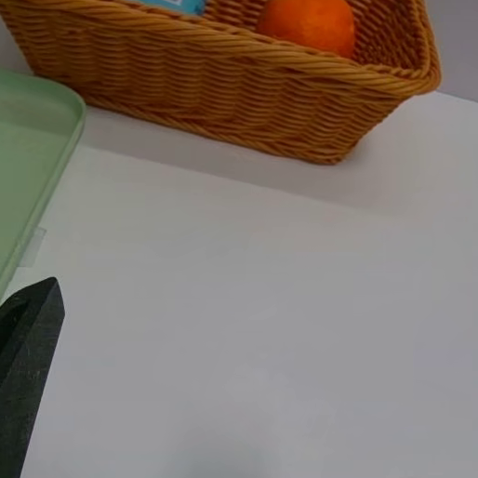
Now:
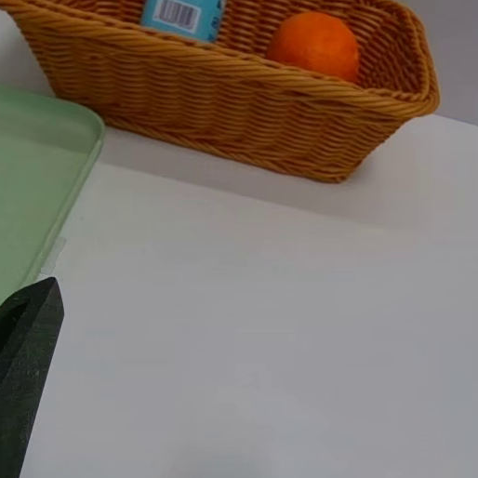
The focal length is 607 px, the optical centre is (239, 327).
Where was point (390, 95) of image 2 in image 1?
[389, 72]
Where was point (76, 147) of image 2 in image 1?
[56, 129]
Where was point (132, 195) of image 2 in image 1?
[116, 181]
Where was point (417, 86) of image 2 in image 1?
[416, 62]
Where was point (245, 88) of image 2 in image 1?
[234, 65]
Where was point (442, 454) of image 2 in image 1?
[445, 455]
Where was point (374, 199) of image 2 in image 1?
[371, 181]
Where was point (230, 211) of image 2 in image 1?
[220, 196]
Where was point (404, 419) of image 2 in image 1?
[405, 419]
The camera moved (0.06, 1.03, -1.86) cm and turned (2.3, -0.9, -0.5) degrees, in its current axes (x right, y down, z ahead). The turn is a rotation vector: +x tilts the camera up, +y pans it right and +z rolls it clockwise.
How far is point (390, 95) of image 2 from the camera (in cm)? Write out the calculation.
Same point in image 1: (389, 72)
Lens distortion: small
With the camera's turn undone = (389, 72) rotated by (-2.3, 0.9, 0.5) degrees = (399, 101)
Shift in x = 399 - 390 = 9 px, too small to triangulate
Estimated depth ≈ 38.0 cm
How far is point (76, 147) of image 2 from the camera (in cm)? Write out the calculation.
Same point in image 1: (56, 129)
Lens distortion: small
With the camera's turn undone = (56, 129) rotated by (-2.3, 0.9, 0.5) degrees = (70, 155)
Shift in y = 155 - 147 = 8 px, too small to triangulate
Estimated depth ≈ 41.7 cm
